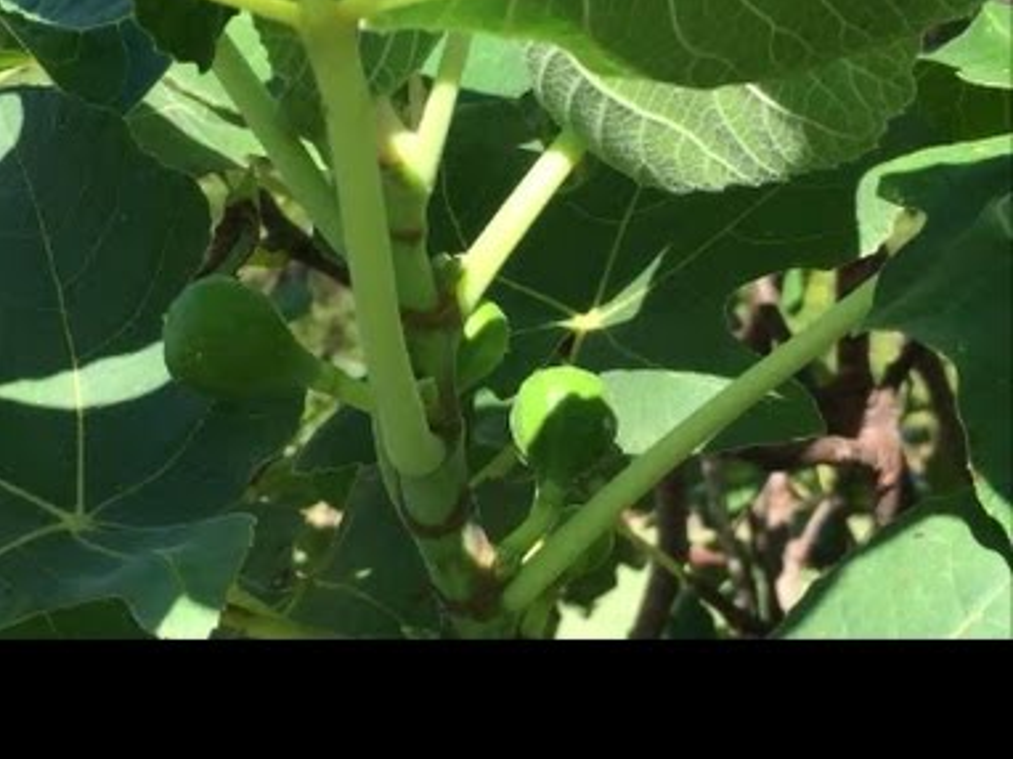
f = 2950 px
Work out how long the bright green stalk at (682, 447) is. Roughly 0.101 m at its longest.
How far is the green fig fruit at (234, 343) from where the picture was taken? It's 0.575 m away.
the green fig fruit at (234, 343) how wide About 0.022 m.
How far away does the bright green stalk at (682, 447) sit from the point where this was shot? Estimated at 0.616 m.
